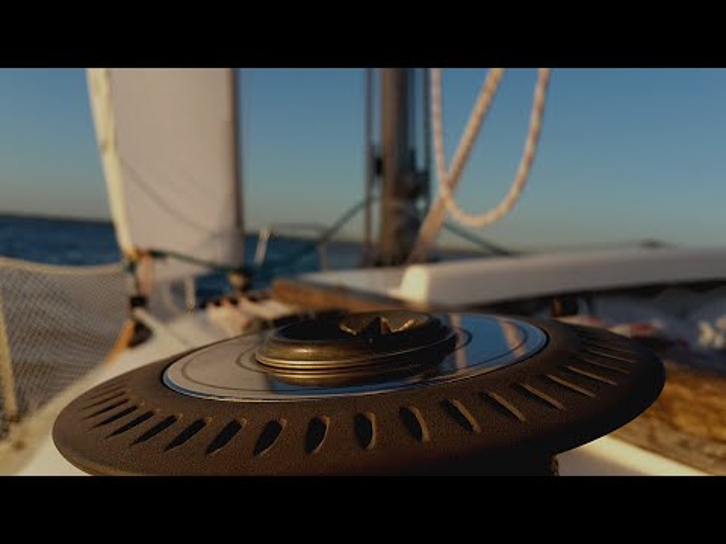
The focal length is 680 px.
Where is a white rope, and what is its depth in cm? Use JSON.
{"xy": [463, 156], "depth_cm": 194.7}
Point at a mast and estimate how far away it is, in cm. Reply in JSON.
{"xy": [398, 168], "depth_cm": 287.0}
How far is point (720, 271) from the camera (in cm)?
238.4
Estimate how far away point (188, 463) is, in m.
0.845
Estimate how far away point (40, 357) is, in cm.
235.3
